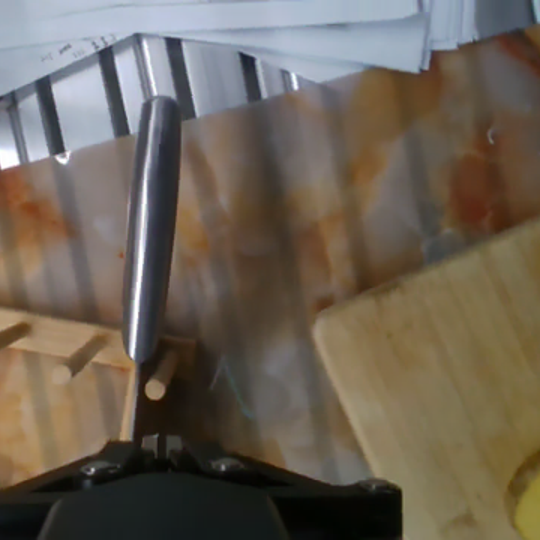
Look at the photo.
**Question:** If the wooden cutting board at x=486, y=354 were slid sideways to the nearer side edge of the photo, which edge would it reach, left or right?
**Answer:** Right

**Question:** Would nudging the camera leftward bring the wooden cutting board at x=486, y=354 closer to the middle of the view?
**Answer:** No

